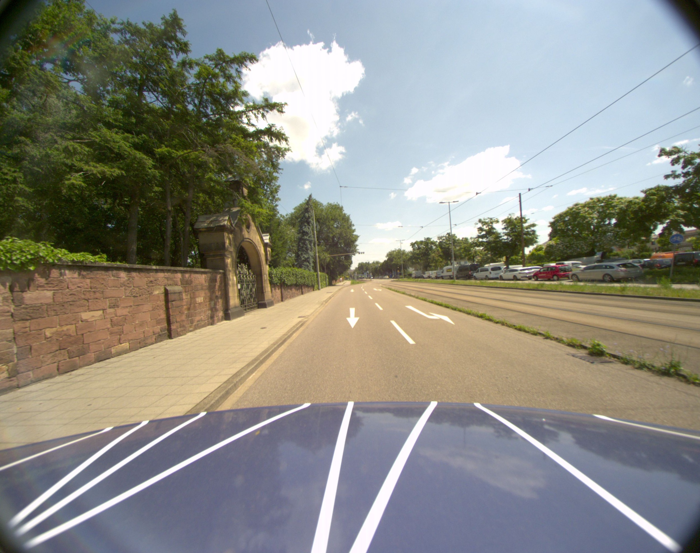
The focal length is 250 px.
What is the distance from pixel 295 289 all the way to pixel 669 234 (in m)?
28.4

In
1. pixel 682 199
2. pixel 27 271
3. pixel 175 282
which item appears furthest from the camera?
pixel 682 199

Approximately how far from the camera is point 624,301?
31.7 feet

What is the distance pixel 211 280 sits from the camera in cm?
872

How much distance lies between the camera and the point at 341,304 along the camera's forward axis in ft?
49.5

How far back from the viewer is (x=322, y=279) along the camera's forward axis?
37.0m

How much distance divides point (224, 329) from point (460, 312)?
8.86 m

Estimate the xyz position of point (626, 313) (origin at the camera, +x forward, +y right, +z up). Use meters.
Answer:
(7.66, 8.57, -1.05)

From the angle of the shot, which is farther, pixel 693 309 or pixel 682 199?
pixel 682 199

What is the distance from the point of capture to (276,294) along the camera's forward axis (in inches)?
620

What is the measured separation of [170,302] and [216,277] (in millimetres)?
2574

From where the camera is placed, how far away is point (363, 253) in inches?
1712

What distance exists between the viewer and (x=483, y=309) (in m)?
10.1

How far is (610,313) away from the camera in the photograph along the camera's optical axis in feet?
25.3

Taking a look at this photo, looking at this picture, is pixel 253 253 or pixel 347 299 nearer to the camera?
pixel 253 253

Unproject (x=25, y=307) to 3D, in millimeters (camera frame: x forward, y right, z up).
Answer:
(3769, -5002, -427)

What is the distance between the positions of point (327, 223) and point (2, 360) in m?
44.3

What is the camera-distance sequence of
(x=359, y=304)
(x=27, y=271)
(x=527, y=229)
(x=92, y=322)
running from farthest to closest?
(x=527, y=229) > (x=359, y=304) > (x=92, y=322) > (x=27, y=271)

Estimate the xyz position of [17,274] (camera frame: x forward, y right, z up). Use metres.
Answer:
(3.62, -4.91, 0.08)

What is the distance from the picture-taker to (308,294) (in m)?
25.5

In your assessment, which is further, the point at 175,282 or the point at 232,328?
the point at 232,328

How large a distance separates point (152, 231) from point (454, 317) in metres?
23.9

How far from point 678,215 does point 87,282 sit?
28011mm
